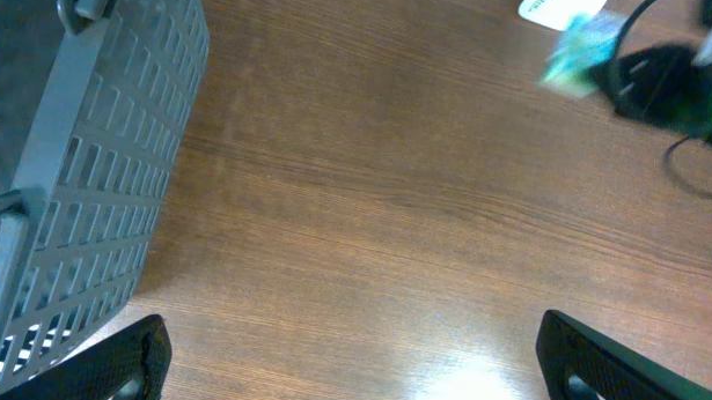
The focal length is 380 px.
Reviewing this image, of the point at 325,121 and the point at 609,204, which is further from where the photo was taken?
the point at 609,204

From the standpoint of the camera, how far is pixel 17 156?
1.333 feet

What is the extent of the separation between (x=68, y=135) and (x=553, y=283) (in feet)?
1.707

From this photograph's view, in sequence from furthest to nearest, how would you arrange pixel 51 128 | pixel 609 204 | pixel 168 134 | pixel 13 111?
pixel 609 204 → pixel 13 111 → pixel 168 134 → pixel 51 128

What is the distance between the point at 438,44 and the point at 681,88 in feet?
0.883

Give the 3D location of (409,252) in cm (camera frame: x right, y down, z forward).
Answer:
(6.5, 6.5, 46.3)

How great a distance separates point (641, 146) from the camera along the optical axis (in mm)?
517

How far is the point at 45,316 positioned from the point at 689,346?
2.344 feet

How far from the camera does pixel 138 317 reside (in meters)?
0.419

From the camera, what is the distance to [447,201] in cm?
47.4

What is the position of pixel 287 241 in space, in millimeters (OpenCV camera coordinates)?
(-81, 49, 446)

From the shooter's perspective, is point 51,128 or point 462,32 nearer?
point 51,128

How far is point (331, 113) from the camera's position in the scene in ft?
1.520

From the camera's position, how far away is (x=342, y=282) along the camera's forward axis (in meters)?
0.450

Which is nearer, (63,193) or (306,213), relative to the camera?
(63,193)

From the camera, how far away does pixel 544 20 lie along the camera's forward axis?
498 mm

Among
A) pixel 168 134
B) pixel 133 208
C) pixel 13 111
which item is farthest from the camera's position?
pixel 13 111

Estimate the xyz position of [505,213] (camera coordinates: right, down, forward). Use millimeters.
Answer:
(192, 17, 483)

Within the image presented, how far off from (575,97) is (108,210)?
557 millimetres

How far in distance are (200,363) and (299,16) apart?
0.430m

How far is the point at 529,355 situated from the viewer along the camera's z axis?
47.4 centimetres

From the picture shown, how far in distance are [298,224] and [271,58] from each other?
0.676 feet

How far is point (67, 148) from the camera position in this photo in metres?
0.197
